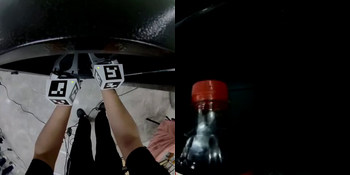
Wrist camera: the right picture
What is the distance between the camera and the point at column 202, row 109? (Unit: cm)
7.5 cm
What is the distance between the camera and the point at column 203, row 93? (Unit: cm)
7.7 cm
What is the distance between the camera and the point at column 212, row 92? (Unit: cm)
8.0 cm
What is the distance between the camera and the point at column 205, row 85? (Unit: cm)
7.9 cm
